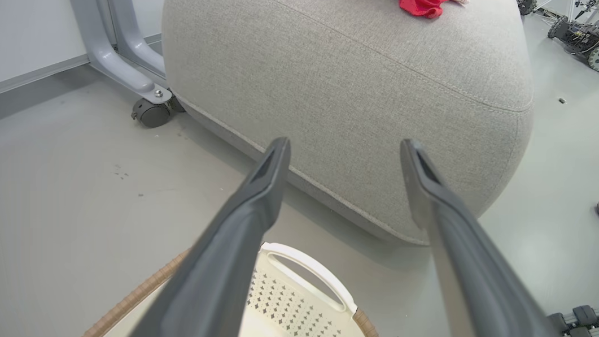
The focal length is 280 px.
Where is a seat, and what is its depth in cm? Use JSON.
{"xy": [342, 62], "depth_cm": 31.4}
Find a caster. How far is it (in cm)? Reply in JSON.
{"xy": [149, 111], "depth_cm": 52.8}
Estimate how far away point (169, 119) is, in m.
0.58
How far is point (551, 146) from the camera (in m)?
0.92
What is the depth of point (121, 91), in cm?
59.2
